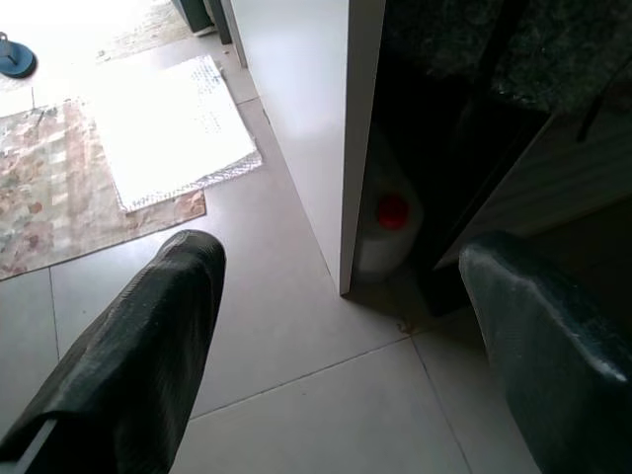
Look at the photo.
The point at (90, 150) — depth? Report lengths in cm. 85.4 cm
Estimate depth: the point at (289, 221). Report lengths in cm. 77.1 cm
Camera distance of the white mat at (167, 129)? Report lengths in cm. 85.8 cm
